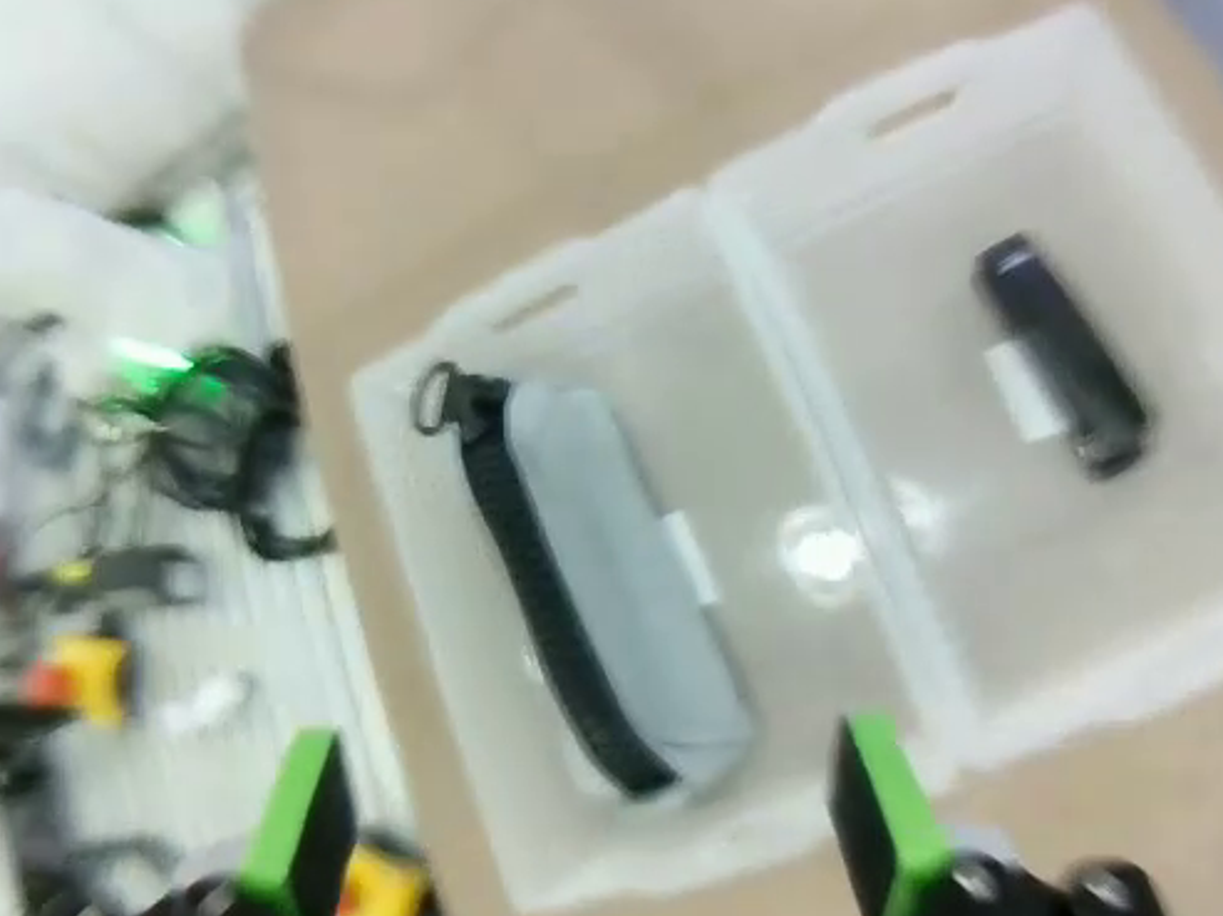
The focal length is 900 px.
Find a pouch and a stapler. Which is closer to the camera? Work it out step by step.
Pouch: pixel (616, 592), depth ≈ 43.8 cm
Stapler: pixel (1062, 356), depth ≈ 35.1 cm
Comparison: 35.1 < 43.8
Answer: stapler
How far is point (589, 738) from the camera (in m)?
0.375
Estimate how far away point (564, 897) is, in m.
0.386
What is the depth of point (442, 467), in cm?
49.8
